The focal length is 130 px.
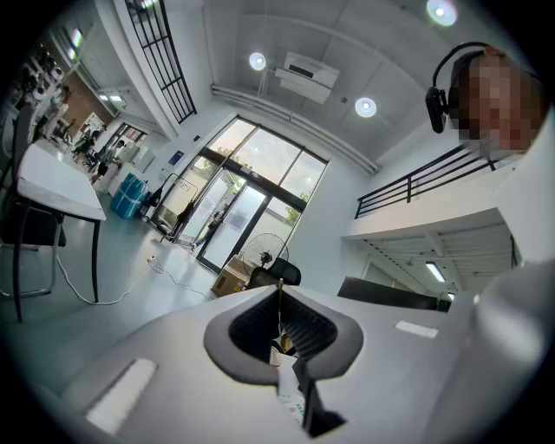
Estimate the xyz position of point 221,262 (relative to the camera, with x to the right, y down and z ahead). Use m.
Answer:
(-1.340, 1.003, 2.937)

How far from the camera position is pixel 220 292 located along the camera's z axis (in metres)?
2.047

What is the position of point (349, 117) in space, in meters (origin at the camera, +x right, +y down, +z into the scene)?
(2.260, -3.220, 3.112)

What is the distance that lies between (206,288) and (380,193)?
168.44 inches

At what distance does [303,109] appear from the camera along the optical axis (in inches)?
137.67

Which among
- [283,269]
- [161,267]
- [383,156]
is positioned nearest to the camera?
[283,269]

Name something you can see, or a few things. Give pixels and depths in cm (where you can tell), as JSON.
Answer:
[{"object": "fan", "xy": [262, 257]}, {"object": "thin stick", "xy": [279, 315]}, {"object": "black chair", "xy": [276, 275], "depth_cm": 105.5}]

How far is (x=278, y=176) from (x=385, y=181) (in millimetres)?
2906

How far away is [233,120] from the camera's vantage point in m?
3.718

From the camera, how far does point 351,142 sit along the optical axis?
137.77 inches

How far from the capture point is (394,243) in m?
2.440

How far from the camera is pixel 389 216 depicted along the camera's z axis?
192.6 centimetres

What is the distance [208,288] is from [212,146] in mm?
3831

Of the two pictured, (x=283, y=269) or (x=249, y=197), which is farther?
(x=249, y=197)

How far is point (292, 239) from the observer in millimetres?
2988

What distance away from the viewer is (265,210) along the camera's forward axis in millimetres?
3309

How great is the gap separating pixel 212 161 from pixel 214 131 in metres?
1.082
